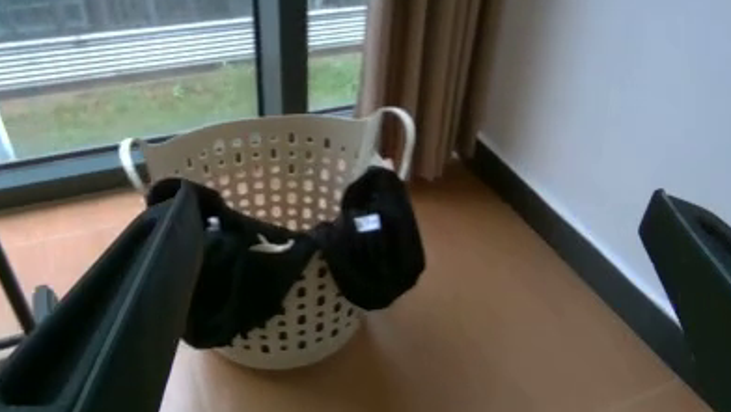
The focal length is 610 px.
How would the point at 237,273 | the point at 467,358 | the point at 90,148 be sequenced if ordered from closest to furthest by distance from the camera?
the point at 237,273
the point at 467,358
the point at 90,148

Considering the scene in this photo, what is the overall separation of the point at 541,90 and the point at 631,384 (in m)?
0.635

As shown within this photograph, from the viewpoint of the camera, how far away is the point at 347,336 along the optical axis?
1.063 meters

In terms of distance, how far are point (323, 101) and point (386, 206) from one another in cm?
77.6

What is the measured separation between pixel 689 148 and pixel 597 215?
254 mm

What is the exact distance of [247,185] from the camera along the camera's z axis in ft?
3.888

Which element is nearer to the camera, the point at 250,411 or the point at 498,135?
the point at 250,411

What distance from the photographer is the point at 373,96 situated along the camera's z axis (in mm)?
1367

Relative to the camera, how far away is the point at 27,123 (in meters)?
1.374

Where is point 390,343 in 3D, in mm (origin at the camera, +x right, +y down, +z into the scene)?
(48, 255, 1102)

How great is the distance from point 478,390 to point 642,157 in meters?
0.523

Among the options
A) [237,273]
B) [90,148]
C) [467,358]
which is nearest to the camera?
[237,273]

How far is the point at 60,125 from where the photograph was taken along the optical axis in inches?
55.43

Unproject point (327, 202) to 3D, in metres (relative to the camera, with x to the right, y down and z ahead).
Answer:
(-0.074, -0.006, 1.207)

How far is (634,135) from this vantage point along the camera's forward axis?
43.72 inches

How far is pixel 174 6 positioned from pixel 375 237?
83.6 cm

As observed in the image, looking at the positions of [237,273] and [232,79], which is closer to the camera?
[237,273]

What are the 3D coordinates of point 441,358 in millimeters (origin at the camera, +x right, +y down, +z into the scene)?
(138, 277, 1076)

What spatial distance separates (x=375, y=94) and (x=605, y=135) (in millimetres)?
494

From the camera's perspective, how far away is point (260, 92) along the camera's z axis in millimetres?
1560

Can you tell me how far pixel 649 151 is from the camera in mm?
1087

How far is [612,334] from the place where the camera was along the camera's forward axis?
113.3cm
